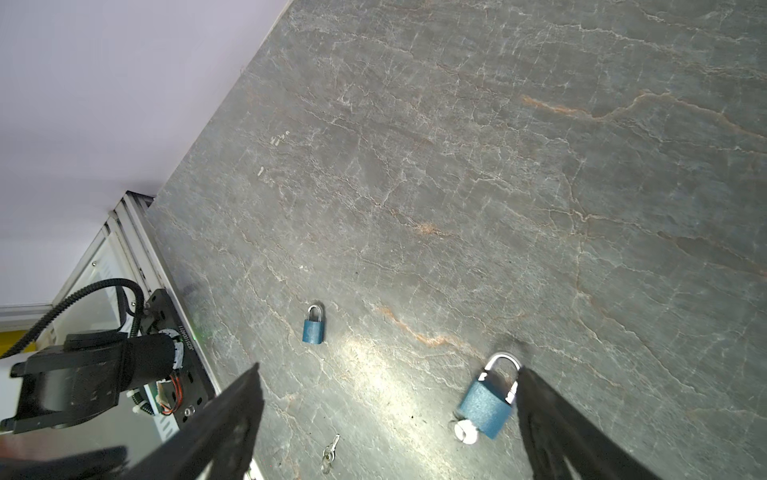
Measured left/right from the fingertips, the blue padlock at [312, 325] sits 89mm left.
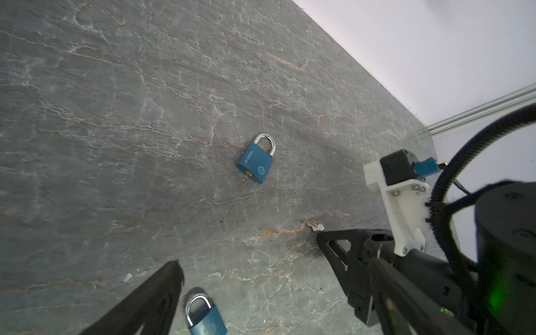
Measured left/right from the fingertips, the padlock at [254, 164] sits 18mm left.
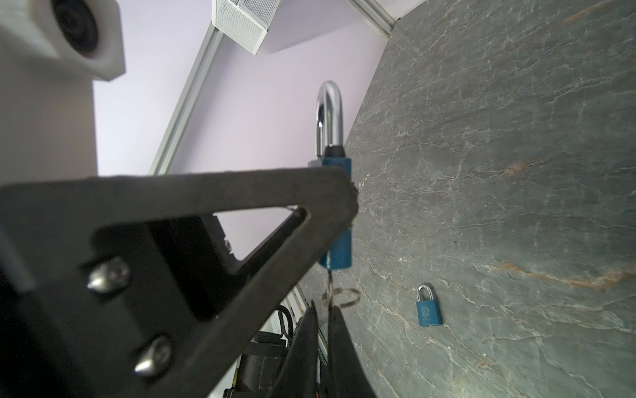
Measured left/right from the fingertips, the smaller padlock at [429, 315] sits 125mm right.
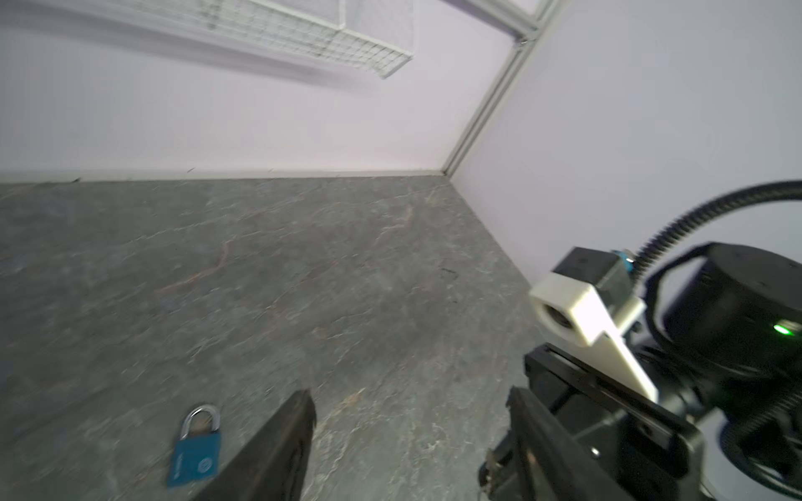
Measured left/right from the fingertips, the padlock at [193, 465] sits 201mm left.
